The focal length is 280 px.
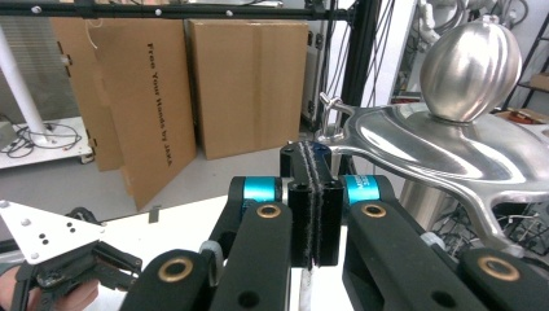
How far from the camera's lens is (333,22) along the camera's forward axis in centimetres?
117.7

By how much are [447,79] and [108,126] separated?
1.814 m

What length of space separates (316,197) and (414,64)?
3157 mm

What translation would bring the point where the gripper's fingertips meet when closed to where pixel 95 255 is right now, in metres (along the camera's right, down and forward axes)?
(-0.217, 0.111, 0.211)

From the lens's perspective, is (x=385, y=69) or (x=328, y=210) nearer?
(x=328, y=210)

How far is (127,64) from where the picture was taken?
3.988 feet

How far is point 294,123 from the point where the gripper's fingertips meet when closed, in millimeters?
2058

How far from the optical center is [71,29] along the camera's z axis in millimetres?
1323

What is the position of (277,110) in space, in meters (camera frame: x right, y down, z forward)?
(0.021, -0.312, 2.014)

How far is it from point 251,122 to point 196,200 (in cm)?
66.9

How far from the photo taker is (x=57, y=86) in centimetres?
230.7

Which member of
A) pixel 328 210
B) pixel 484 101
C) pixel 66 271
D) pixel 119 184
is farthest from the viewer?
pixel 119 184

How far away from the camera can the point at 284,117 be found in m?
2.074

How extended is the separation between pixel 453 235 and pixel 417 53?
1941mm

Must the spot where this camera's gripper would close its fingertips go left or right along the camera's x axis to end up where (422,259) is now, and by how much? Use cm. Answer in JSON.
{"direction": "right", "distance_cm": 1.9}

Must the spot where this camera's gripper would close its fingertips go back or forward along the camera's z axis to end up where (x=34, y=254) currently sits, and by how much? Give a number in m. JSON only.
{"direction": "forward", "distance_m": 0.163}

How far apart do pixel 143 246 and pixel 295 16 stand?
1.007 metres

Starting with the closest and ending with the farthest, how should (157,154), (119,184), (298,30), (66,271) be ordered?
1. (66,271)
2. (157,154)
3. (119,184)
4. (298,30)

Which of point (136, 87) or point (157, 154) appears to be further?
point (157, 154)

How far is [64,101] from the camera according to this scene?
2374 mm

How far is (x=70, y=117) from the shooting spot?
2.368 metres

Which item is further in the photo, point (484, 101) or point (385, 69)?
point (385, 69)

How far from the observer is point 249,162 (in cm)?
194.5

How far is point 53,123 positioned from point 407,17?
2828 mm

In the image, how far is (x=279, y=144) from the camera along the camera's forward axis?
2.170 m

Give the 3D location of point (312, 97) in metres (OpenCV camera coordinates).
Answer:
(0.301, -0.450, 2.236)

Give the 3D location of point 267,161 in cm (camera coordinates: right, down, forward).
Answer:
(-5.2, 4.8, 197.7)
